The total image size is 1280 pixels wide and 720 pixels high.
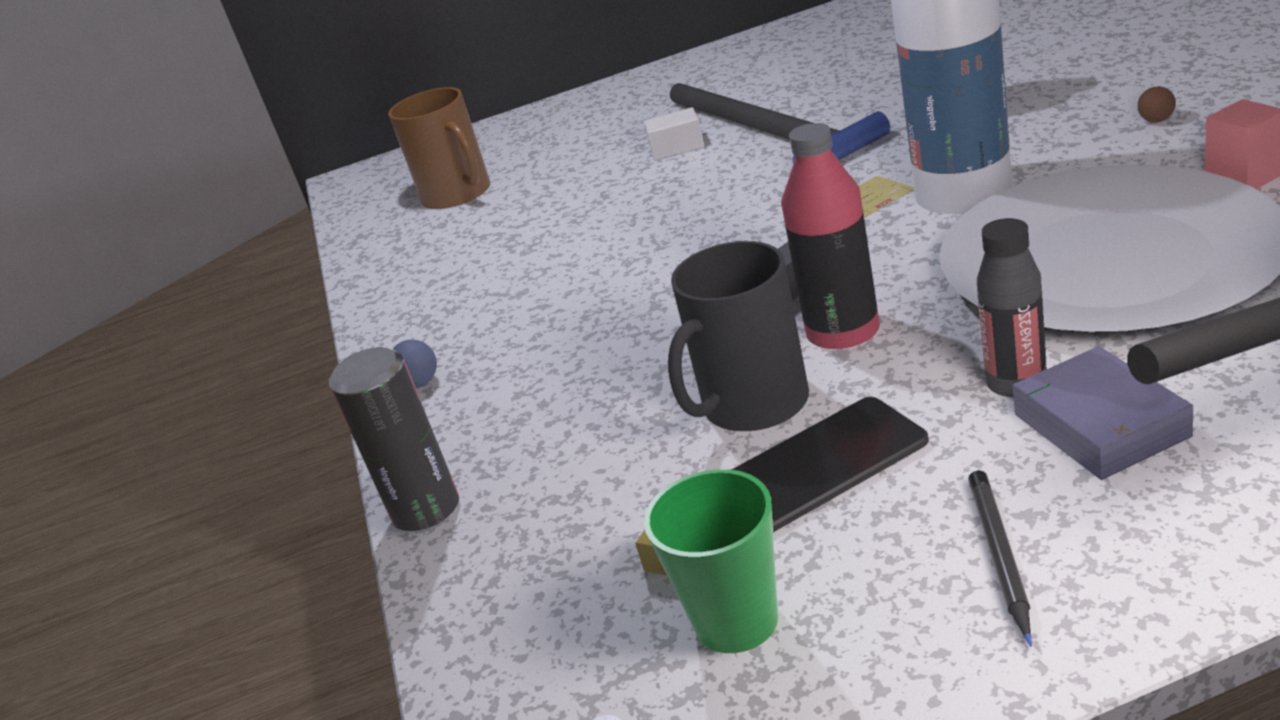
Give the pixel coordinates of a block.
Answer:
(1244,143)

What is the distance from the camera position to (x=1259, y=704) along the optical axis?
1.586 metres

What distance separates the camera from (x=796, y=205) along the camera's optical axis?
88.3cm

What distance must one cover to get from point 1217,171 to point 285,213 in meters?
3.312

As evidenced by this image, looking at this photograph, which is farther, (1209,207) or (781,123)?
(781,123)

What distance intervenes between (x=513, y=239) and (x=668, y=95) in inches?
14.25

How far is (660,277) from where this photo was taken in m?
1.105

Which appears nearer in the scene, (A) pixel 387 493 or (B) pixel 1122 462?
(B) pixel 1122 462

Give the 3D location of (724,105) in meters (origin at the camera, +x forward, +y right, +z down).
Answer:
(1.362, 0.097, -0.291)

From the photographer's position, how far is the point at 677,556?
65.3 cm

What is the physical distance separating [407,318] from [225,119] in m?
2.792

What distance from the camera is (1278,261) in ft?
2.848

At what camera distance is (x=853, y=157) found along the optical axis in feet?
4.007

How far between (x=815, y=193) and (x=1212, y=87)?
1.769 ft

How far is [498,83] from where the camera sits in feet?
5.130

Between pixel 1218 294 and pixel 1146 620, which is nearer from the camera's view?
pixel 1146 620

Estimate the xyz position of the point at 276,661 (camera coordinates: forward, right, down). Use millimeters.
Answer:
(2110, -645, 535)

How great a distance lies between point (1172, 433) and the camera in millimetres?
754
